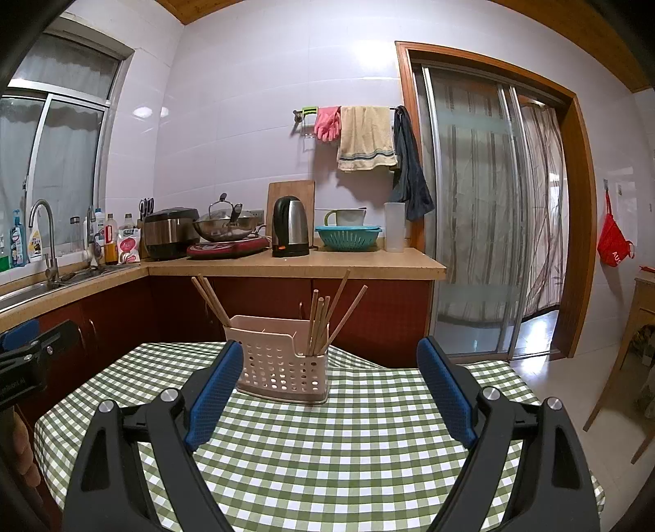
1. Along the camera's viewing axis, how much farther is point (190, 108) than point (373, 71), in mm? Return JSON.
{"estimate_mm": 180}
2. If I'm looking through this camera, how far away is point (454, 187), in mm? Return JSON.
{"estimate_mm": 1383}
3. dist point (400, 281) to point (454, 187), in mm? Return JSON.
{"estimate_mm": 1045}
4. In terms of distance to the camera, which is greater: point (400, 281) or point (487, 191)? Return JSON.
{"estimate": "point (487, 191)"}
5. Based on this photo, what's the distance between point (190, 108) and point (373, 71), in mm? Return JSON.
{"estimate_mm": 1210}
6. How far away from the viewer does point (396, 271) sit, in mm? Return JSON.
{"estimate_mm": 707}
7. Please give distance of point (318, 355) from point (487, 191). Give it in mm. Return JSON.
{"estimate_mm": 1576}
8. What distance is point (318, 355) from the camera at, in mm? Return JSON.
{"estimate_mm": 397}
